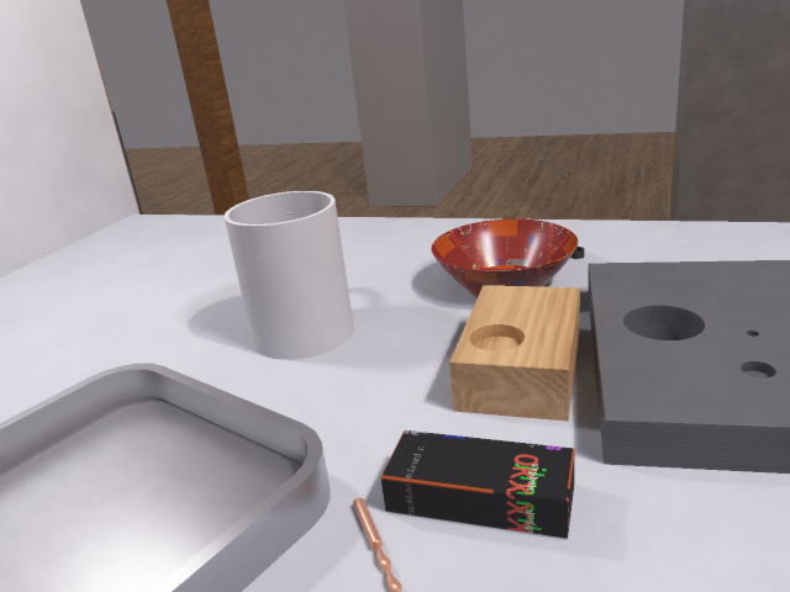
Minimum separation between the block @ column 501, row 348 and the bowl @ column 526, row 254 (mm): 18
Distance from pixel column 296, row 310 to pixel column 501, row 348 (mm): 145
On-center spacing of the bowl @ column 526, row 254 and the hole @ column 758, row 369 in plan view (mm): 227
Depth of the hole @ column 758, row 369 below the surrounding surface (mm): 6
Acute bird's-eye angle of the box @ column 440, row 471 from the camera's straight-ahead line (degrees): 69
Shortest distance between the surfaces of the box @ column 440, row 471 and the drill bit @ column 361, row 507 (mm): 8
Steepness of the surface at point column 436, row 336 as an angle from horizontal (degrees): 0
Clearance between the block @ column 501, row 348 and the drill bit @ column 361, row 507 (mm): 89
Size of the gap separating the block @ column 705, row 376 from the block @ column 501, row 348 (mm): 8
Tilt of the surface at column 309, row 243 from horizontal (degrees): 90
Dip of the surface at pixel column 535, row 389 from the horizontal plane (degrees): 90
